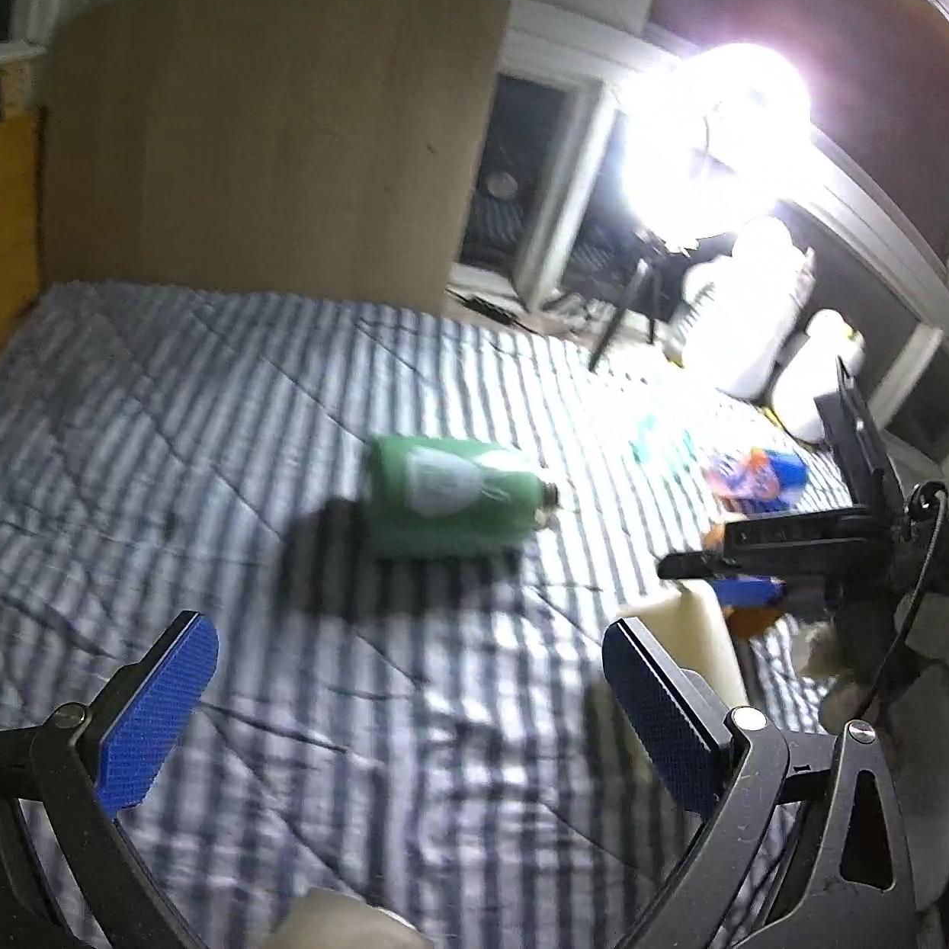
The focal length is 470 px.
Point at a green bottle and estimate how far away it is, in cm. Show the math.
Pixel: (444, 496)
Opposite edges: (459, 555), (462, 439)
Span in the image = √((462 - 459)² + (555 - 439)²) = 116 px
Real span ≈ 7.1 cm
Distance = focal length · real span / span in the image = 470 · 7.1 / 116 = 28.8 cm
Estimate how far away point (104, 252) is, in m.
0.448
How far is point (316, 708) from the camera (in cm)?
22.8
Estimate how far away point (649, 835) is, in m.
0.194
